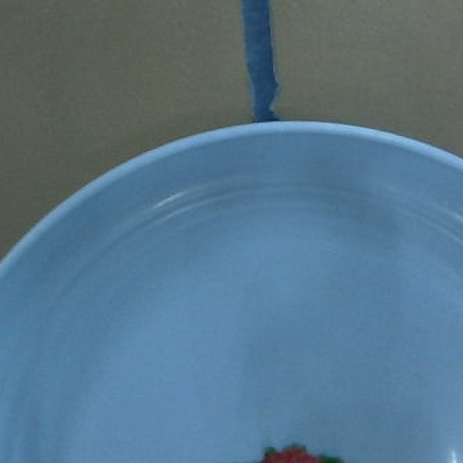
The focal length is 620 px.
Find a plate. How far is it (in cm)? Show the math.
Position in the image: (339, 290)
Edge pixels: (283, 123), (283, 443)
Span in pixels = 443 - 123 = 320 px
Actual span ~ 9.2 cm
Depth = focal length * actual span / span in pixels = 620 * 9.2 / 320 = 17.8 cm
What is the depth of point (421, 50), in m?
0.202
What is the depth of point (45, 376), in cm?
17.6
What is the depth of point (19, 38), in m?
0.207
